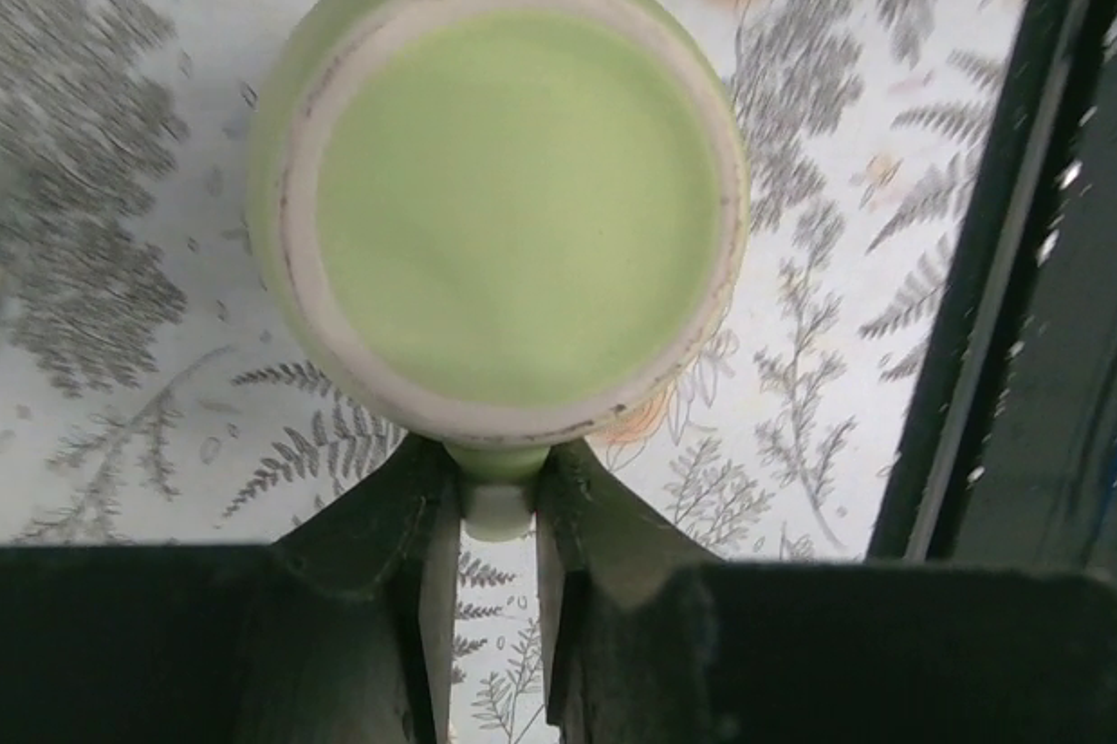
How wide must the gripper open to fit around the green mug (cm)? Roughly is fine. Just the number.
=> 6
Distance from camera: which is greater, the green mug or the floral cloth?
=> floral cloth
